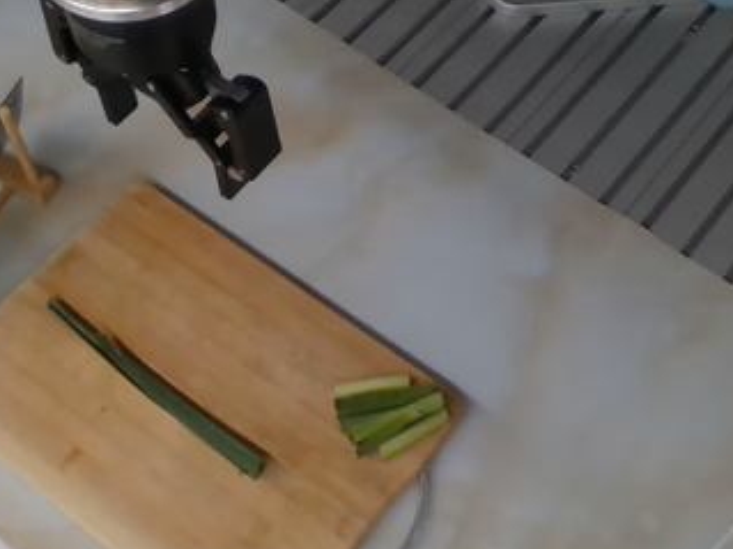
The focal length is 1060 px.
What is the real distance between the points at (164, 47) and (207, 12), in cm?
3.0
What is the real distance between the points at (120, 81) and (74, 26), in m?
0.115
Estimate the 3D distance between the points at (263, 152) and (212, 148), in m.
0.028
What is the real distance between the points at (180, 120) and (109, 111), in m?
0.093
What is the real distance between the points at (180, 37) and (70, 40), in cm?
11.4
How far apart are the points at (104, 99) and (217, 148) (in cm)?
9.8
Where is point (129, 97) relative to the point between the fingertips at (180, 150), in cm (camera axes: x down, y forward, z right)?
-3.3, 0.4, -3.2
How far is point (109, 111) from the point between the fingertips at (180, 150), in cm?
4.9
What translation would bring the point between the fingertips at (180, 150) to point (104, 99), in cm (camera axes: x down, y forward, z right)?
-2.9, -1.3, -4.3
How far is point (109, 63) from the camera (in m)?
0.528
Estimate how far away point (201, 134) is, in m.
0.577
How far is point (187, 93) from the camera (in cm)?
55.6
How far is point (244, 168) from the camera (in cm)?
57.7
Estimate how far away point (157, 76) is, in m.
0.559
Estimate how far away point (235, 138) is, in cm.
55.7
